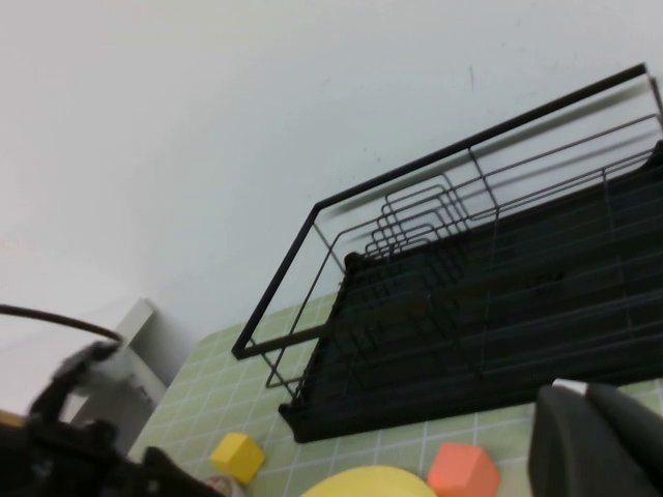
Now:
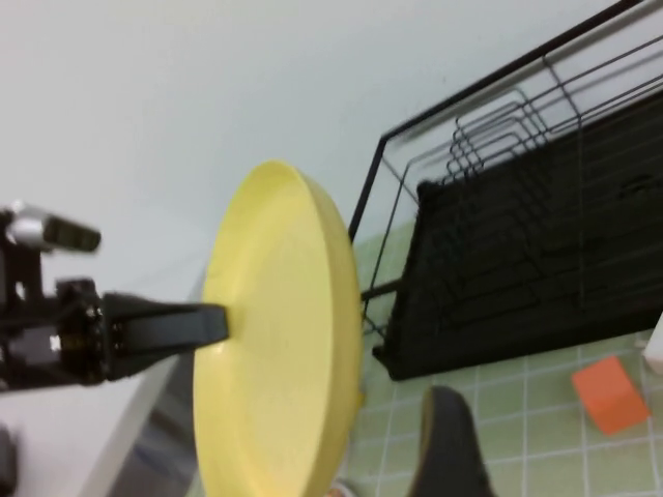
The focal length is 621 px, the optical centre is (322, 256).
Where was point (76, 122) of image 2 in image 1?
[15, 155]
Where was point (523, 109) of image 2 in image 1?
[448, 194]
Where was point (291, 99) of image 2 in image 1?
[234, 159]
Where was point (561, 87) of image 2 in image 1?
[483, 179]
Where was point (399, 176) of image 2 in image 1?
[328, 244]
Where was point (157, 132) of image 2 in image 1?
[97, 174]
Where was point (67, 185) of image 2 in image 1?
out of view
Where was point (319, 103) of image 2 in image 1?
[260, 165]
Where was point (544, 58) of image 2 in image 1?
[470, 150]
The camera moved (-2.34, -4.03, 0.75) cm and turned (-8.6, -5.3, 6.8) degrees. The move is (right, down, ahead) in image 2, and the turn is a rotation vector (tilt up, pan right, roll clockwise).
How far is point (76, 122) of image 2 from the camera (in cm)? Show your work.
In image 1: (15, 155)
Lens distortion: small
Corrected for the turn = (15, 155) rotated by (8.6, 5.3, -6.8) degrees = (60, 97)
Disparity in y = 97 - 122 = -25 px
Pixels from centre = 97 - 256 = -159 px
Depth = (focal length × move down - pixels from centre × move ahead) / disparity = (621 × (-4.03) - (-159) × 0.75) / (-25) = (-2502.63 - (-119.25)) / (-25) = -2383.38 / (-25) = 95.3 cm
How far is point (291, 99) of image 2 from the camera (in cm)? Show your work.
In image 1: (234, 159)
Lens distortion: small
Corrected for the turn = (234, 159) rotated by (8.6, 5.3, -6.8) degrees = (273, 70)
Disparity in y = 70 - 99 = -29 px
Pixels from centre = 70 - 256 = -186 px
Depth = (focal length × move down - pixels from centre × move ahead) / disparity = (621 × (-4.03) - (-186) × 0.75) / (-29) = (-2502.63 - (-139.5)) / (-29) = -2363.13 / (-29) = 81.5 cm
